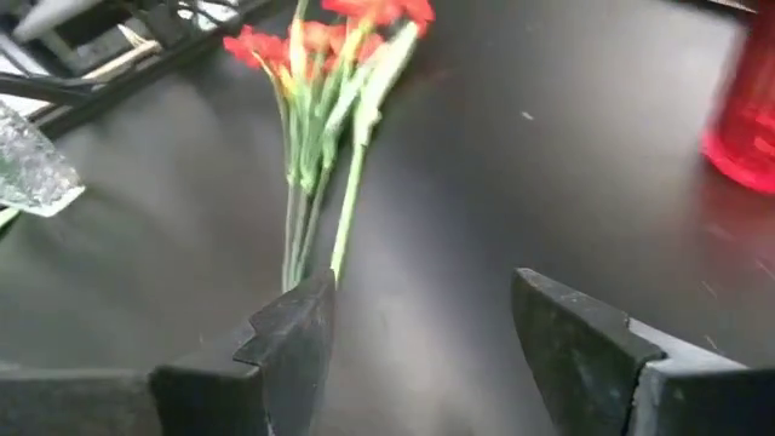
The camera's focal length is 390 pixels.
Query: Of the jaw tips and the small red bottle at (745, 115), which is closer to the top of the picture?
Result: the small red bottle at (745, 115)
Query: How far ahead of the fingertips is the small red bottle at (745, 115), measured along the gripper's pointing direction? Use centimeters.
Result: 6.2
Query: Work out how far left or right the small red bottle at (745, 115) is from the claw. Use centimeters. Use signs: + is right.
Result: 12.7
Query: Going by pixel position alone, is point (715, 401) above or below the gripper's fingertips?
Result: below
